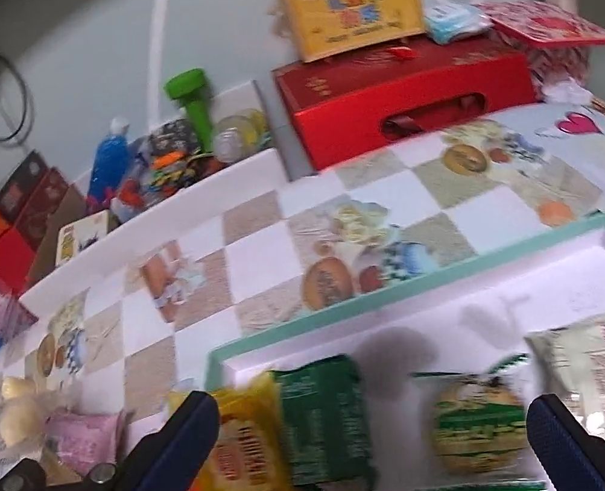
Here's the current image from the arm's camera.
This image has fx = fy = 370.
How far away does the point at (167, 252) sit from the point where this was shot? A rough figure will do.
37 cm or so.
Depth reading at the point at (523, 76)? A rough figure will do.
41 cm.
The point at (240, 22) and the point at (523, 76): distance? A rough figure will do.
About 45 cm, straight-line.
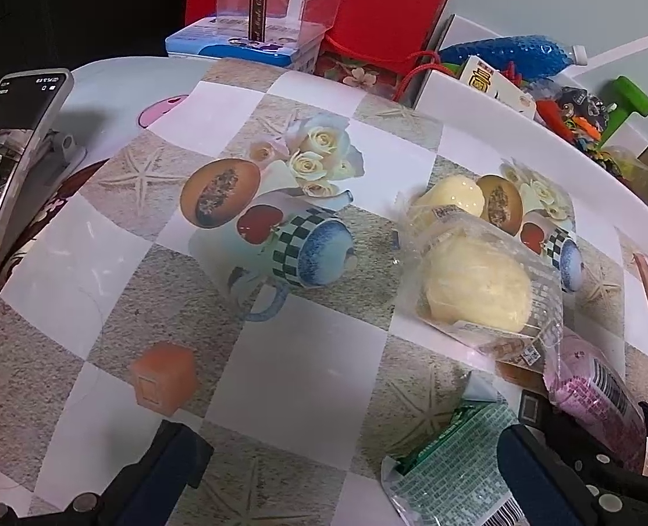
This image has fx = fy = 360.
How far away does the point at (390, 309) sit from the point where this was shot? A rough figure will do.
17 cm or so.
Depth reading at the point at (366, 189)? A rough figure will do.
21 cm.
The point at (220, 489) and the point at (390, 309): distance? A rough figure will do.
About 11 cm, straight-line.
